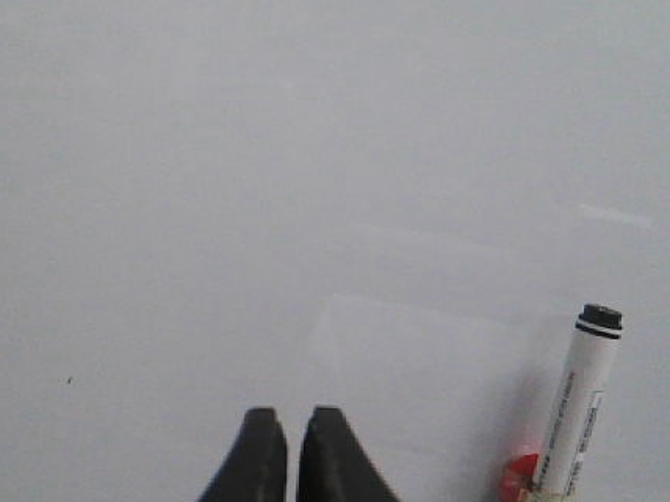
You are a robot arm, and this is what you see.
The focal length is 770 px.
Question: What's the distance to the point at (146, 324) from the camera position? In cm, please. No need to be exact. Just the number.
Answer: 31

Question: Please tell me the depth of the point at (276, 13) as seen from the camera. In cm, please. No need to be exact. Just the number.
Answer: 29

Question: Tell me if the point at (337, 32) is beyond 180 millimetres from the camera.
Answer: yes

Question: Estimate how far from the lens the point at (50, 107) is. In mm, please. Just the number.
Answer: 292

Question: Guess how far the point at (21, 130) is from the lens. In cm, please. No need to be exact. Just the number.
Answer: 29

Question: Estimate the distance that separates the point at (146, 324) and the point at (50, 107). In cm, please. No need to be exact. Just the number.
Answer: 9

